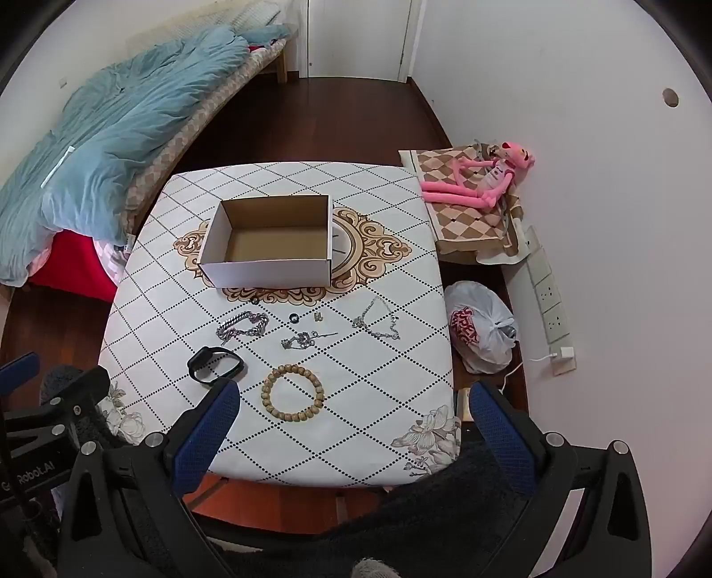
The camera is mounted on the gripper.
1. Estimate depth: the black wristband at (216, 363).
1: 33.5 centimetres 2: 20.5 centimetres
1
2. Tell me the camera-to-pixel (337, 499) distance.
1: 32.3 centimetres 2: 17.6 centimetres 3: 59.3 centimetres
3
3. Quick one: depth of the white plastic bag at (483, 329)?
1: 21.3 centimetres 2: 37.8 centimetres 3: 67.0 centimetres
3
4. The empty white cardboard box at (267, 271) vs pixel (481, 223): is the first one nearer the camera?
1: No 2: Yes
2
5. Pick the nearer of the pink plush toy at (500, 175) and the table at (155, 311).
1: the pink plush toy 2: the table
2
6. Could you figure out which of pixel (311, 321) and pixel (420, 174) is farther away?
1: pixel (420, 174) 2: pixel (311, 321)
1
